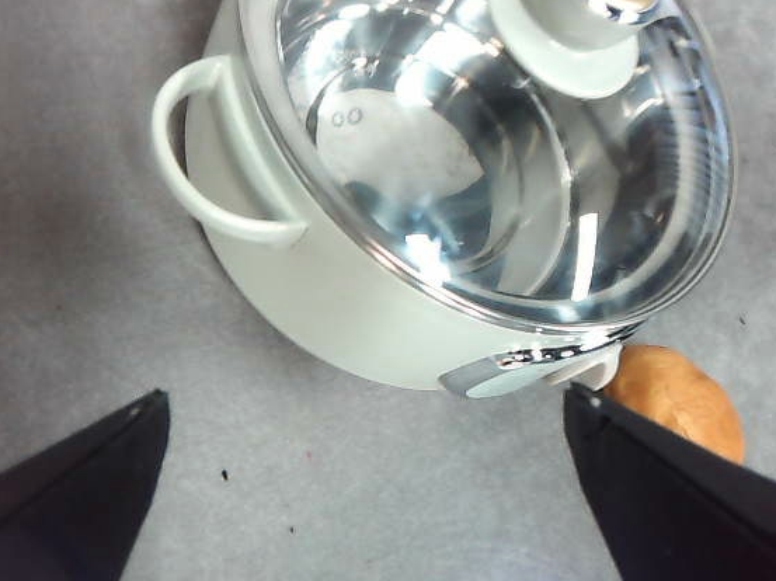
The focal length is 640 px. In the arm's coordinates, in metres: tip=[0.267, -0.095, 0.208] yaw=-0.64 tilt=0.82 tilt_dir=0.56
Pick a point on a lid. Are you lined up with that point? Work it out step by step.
Lid: pixel (469, 152)
Spot straight below the gripper: (220, 484)
Gap right in the image: about 0.137 m
Gap up in the image: about 0.203 m
Image right, in the arm's axes = (cos(yaw), sin(yaw)) = (cos(-0.64), sin(-0.64)) = (0.802, -0.597)
Image up, in the arm's axes = (-sin(yaw), cos(yaw)) = (0.597, 0.802)
Move = gap right * image right + gap up * image up = 0.137 * (0.802, -0.597) + 0.203 * (0.597, 0.802) = (0.231, 0.081) m
New position = tip + move = (0.267, -0.095) + (0.231, 0.081) = (0.498, -0.014) m
Length of the move = sqrt(0.231^2 + 0.081^2) = 0.245 m
Lined up (within 0.02 m)? 0.245 >= 0.02, so no
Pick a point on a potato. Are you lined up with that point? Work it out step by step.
Potato: pixel (678, 396)
Spot straight below the gripper: (220, 484)
Gap right in the image: about 0.239 m
Gap up in the image: about 0.048 m
Image right, in the arm's axes = (cos(yaw), sin(yaw)) = (cos(-0.64), sin(-0.64)) = (0.802, -0.597)
Image up, in the arm's axes = (-sin(yaw), cos(yaw)) = (0.597, 0.802)
Move = gap right * image right + gap up * image up = 0.239 * (0.802, -0.597) + 0.048 * (0.597, 0.802) = (0.220, -0.104) m
New position = tip + move = (0.267, -0.095) + (0.220, -0.104) = (0.487, -0.199) m
Length of the move = sqrt(0.220^2 + (-0.104)^2) = 0.243 m
Lined up (within 0.02 m)? 0.243 >= 0.02, so no
